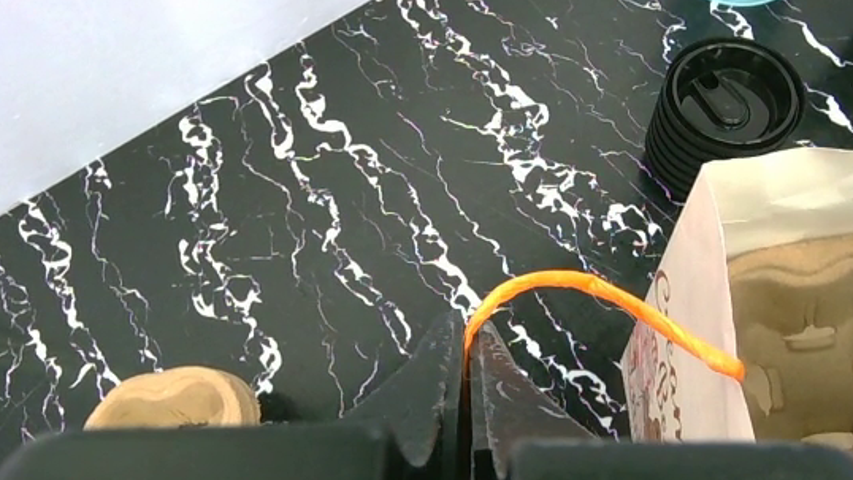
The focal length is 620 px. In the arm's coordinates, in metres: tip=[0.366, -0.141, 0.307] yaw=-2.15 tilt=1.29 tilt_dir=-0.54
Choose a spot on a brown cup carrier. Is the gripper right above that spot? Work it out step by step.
Brown cup carrier: pixel (179, 398)
Where the gripper would land: (535, 459)
Error right in the image ≈ -0.228 m
Error up in the image ≈ 0.031 m
Image right, in the arm's axes = (cos(yaw), sin(yaw)) = (cos(-2.15), sin(-2.15)) = (-0.547, -0.837)
Image up, in the arm's axes = (-sin(yaw), cos(yaw)) = (0.837, -0.547)
Move = error right × image right + error up × image up = -0.228 × (-0.547, -0.837) + 0.031 × (0.837, -0.547) = (0.151, 0.174) m
Target = tip + move = (0.366, -0.141) + (0.151, 0.174) = (0.517, 0.033) m
Distance to move = √(0.151² + 0.174²) = 0.230 m
Lined up (within 0.02 m)? 0.230 ≥ 0.02, so no
